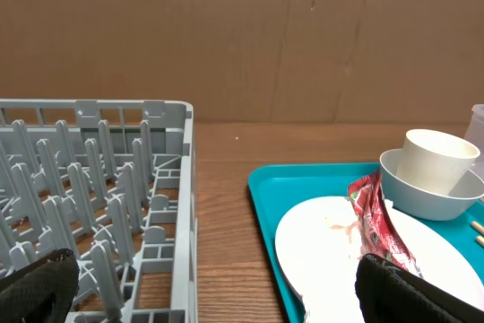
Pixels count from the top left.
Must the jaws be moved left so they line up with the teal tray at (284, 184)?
no
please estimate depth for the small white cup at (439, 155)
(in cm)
33.1cm.
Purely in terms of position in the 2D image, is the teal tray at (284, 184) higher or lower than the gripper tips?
In the 2D image, the teal tray at (284, 184) appears higher than the gripper tips.
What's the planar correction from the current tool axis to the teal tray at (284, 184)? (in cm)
It's 9.5cm right and 14.1cm down.
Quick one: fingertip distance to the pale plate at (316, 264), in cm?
22.2cm from the fingertips.
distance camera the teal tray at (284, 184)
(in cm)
Somewhere near 42.0cm.
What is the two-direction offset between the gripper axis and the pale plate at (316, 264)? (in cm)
Move the gripper 9.7cm right and 14.2cm down.
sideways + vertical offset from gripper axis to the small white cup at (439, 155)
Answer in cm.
Move the gripper 25.4cm right and 6.6cm down.
